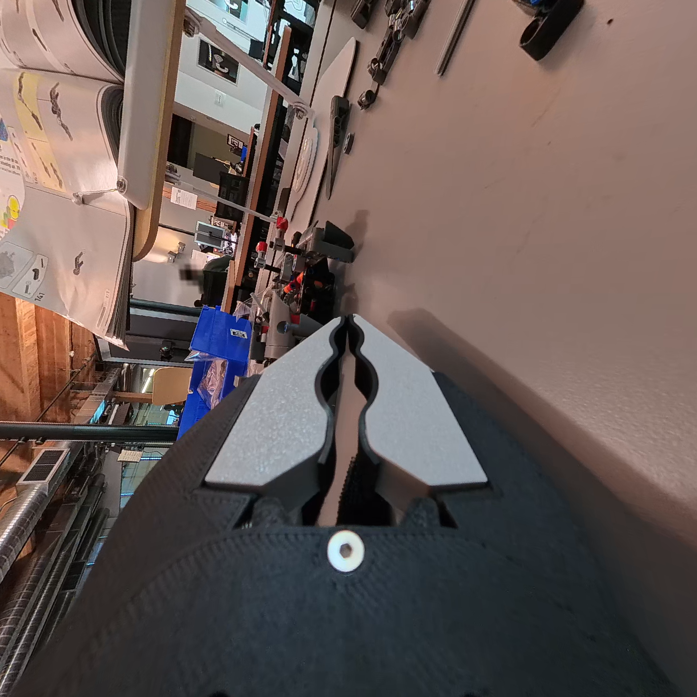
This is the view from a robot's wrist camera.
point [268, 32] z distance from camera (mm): 3504
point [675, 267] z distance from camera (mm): 60
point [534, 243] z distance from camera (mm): 89
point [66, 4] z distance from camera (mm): 222
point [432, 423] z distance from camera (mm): 78
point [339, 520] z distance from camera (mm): 155
